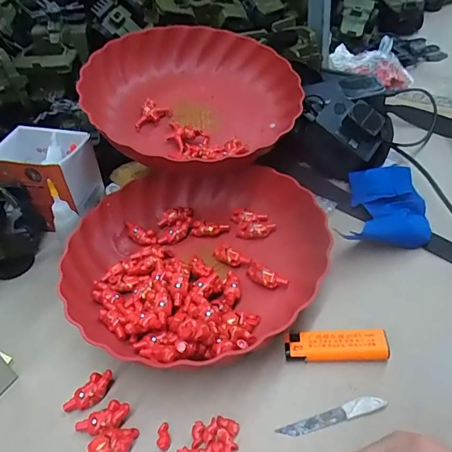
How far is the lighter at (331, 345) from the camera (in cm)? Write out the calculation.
Opposite edges: (285, 346), (388, 344)
True size ~ 8.3 cm
Apparent size = sqrt((388 - 285)**2 + (346 - 344)**2) = 103 px
Focal length ~ 420 px
Depth = focal length * true size / apparent size = 420 * 8.3 / 103 = 33.8 cm
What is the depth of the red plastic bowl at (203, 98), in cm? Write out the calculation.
Opposite edges: (78, 96), (303, 96)
True size ~ 26.9 cm
Apparent size = 303 - 78 = 225 px
Depth = focal length * true size / apparent size = 420 * 26.9 / 225 = 50.2 cm
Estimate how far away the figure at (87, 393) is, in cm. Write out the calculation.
Opposite edges: (108, 369), (68, 412)
True size ~ 4.7 cm
Apparent size = sqrt((108 - 68)**2 + (412 - 369)**2) = 59 px
Depth = focal length * true size / apparent size = 420 * 4.7 / 59 = 33.5 cm
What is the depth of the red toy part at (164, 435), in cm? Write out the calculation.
Opposite edges: (163, 422), (163, 451)
True size ~ 2.2 cm
Apparent size = 451 - 422 = 29 px
Depth = focal length * true size / apparent size = 420 * 2.2 / 29 = 31.9 cm
